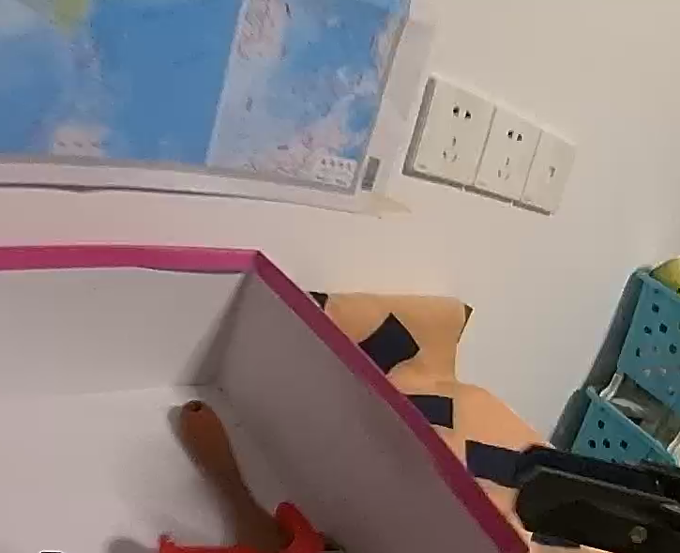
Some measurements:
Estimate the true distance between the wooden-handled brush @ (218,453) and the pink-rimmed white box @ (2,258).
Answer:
16.6 centimetres or so.
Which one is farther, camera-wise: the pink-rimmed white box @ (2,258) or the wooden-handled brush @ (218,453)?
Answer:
It's the wooden-handled brush.
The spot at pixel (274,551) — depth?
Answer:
About 27.2 centimetres.
